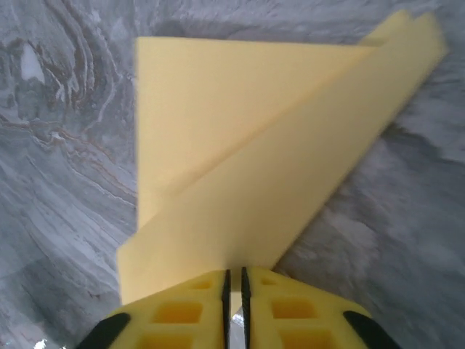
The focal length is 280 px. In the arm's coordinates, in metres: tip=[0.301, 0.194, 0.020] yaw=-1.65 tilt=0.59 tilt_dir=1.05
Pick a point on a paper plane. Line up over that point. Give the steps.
Paper plane: at (240, 167)
Spot straight below the gripper: (240, 278)
Error right in the image ≈ 0.001 m
Error up in the image ≈ 0.038 m
Image right, in the arm's axes = (cos(yaw), sin(yaw)) = (cos(-1.65), sin(-1.65)) = (-0.079, -0.997)
Image up, in the arm's axes = (-sin(yaw), cos(yaw)) = (0.997, -0.079)
Move = error right * image right + error up * image up = 0.001 * (-0.079, -0.997) + 0.038 * (0.997, -0.079) = (0.038, -0.004) m
New position = tip + move = (0.301, 0.194) + (0.038, -0.004) = (0.339, 0.190) m
Distance to move = sqrt(0.038^2 + (-0.004)^2) = 0.038 m
Lined up before the move (within 0.02 m)? 0.038 >= 0.02, so no
